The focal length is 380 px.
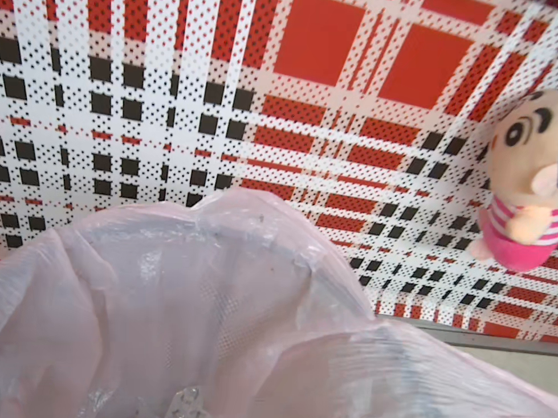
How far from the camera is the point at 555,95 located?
15.43 inches

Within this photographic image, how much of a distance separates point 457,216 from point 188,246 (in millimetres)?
435

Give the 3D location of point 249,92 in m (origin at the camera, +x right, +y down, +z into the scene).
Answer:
(-0.032, -0.109, 0.400)

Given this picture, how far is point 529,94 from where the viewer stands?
1.474 ft

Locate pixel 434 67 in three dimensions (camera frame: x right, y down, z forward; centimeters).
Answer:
(15.3, -13.1, 41.5)

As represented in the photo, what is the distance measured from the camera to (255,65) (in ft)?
1.259

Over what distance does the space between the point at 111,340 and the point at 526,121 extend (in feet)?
1.318

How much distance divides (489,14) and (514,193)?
0.521ft

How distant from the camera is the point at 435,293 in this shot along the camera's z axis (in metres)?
0.649

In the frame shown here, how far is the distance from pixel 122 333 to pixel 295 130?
0.280 metres

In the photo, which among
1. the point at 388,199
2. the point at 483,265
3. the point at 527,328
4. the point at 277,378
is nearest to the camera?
the point at 277,378

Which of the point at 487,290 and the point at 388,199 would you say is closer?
the point at 388,199

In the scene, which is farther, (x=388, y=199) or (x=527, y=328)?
(x=527, y=328)

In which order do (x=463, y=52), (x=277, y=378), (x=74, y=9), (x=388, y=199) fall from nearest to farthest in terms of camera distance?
1. (x=277, y=378)
2. (x=74, y=9)
3. (x=463, y=52)
4. (x=388, y=199)

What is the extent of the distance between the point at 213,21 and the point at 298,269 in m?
0.237

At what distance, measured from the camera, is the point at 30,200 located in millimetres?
435

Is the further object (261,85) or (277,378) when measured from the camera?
(261,85)

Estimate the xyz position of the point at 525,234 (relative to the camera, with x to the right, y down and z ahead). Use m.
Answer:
(0.237, 0.026, 0.399)

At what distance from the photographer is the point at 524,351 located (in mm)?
680

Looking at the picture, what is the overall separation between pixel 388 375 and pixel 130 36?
0.333m

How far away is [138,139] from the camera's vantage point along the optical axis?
412mm

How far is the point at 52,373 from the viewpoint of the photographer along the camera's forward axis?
7.39 inches

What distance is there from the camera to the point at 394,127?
451 millimetres
